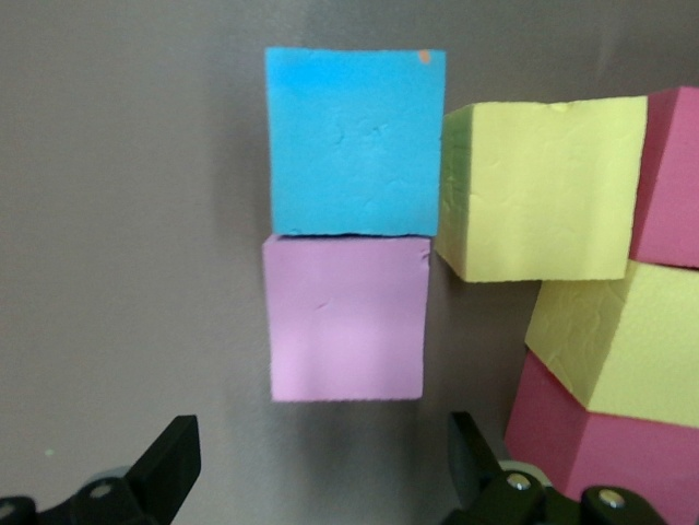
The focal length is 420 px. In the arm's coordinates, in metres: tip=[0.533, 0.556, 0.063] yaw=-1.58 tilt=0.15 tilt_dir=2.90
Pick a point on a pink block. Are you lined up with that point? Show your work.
Pink block: pixel (345, 295)
Where the gripper would land: (334, 344)
Offset right in the image ≈ 0.010 m
Offset up in the image ≈ 0.052 m
Image right, in the arm's axes = (cos(yaw), sin(yaw)) = (cos(-1.58), sin(-1.58)) = (-0.009, -1.000)
Image up, in the arm's axes = (-sin(yaw), cos(yaw)) = (1.000, -0.009)
Move = offset right × image right + offset up × image up = 0.010 × (-0.009, -1.000) + 0.052 × (1.000, -0.009) = (0.052, -0.010) m
Goal = tip + move = (0.533, 0.556) + (0.052, -0.010) = (0.585, 0.546) m
Length of the move = √(0.052² + (-0.010)²) = 0.053 m
Lined up (within 0.02 m)? 0.053 ≥ 0.02, so no
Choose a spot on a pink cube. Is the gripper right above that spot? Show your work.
Pink cube: pixel (666, 232)
Where the gripper would land: (334, 344)
Offset right in the image ≈ 0.120 m
Offset up in the image ≈ 0.072 m
Image right, in the arm's axes = (cos(yaw), sin(yaw)) = (cos(-1.58), sin(-1.58)) = (-0.009, -1.000)
Image up, in the arm's axes = (-sin(yaw), cos(yaw)) = (1.000, -0.009)
Move = offset right × image right + offset up × image up = 0.120 × (-0.009, -1.000) + 0.072 × (1.000, -0.009) = (0.071, -0.121) m
Goal = tip + move = (0.533, 0.556) + (0.071, -0.121) = (0.604, 0.435) m
Length of the move = √(0.071² + (-0.121)²) = 0.140 m
Lined up (within 0.02 m)? 0.140 ≥ 0.02, so no
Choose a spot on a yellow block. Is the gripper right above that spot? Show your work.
Yellow block: pixel (540, 177)
Where the gripper would land: (334, 344)
Offset right in the image ≈ 0.074 m
Offset up in the image ≈ 0.091 m
Image right, in the arm's axes = (cos(yaw), sin(yaw)) = (cos(-1.58), sin(-1.58)) = (-0.009, -1.000)
Image up, in the arm's axes = (-sin(yaw), cos(yaw)) = (1.000, -0.009)
Move = offset right × image right + offset up × image up = 0.074 × (-0.009, -1.000) + 0.091 × (1.000, -0.009) = (0.090, -0.075) m
Goal = tip + move = (0.533, 0.556) + (0.090, -0.075) = (0.623, 0.481) m
Length of the move = √(0.090² + (-0.075)²) = 0.117 m
Lined up (within 0.02 m)? 0.117 ≥ 0.02, so no
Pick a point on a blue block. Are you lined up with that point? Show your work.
Blue block: pixel (355, 115)
Where the gripper would land: (334, 344)
Offset right in the image ≈ 0.013 m
Offset up in the image ≈ 0.111 m
Image right, in the arm's axes = (cos(yaw), sin(yaw)) = (cos(-1.58), sin(-1.58)) = (-0.009, -1.000)
Image up, in the arm's axes = (-sin(yaw), cos(yaw)) = (1.000, -0.009)
Move = offset right × image right + offset up × image up = 0.013 × (-0.009, -1.000) + 0.111 × (1.000, -0.009) = (0.111, -0.014) m
Goal = tip + move = (0.533, 0.556) + (0.111, -0.014) = (0.644, 0.542) m
Length of the move = √(0.111² + (-0.014)²) = 0.112 m
Lined up (within 0.02 m)? 0.112 ≥ 0.02, so no
